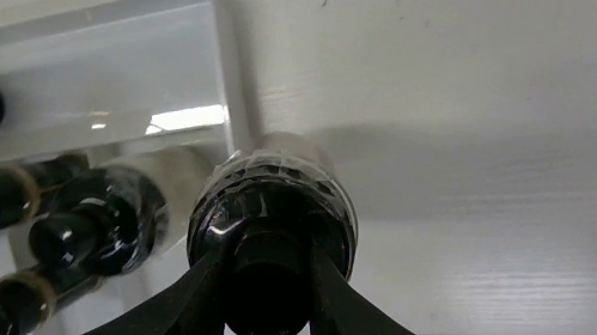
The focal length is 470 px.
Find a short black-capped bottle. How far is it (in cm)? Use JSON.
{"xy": [14, 305], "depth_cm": 26.9}
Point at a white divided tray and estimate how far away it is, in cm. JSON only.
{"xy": [128, 77], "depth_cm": 33.8}
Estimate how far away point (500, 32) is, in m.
0.294
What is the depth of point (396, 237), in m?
0.328
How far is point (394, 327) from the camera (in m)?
0.084
